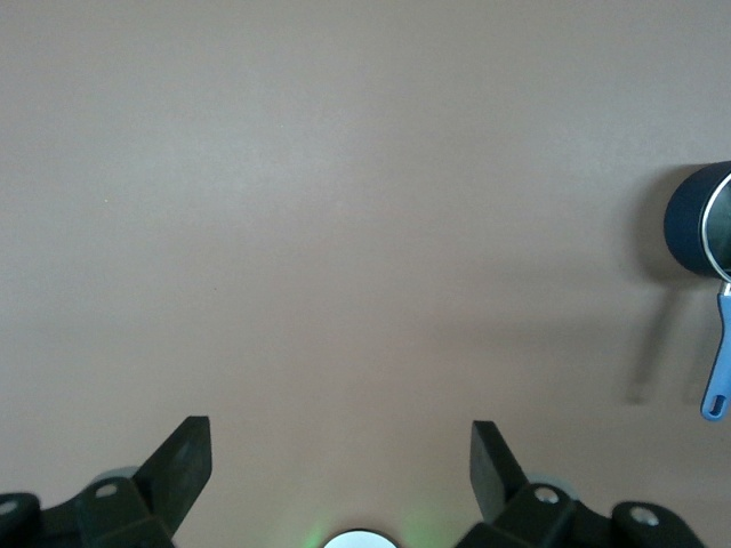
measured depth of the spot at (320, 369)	68.0cm
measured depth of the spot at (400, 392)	67.9cm
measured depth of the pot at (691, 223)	55.5cm
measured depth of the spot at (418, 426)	68.7cm
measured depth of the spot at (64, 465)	72.7cm
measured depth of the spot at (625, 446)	67.7cm
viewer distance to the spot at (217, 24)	60.5cm
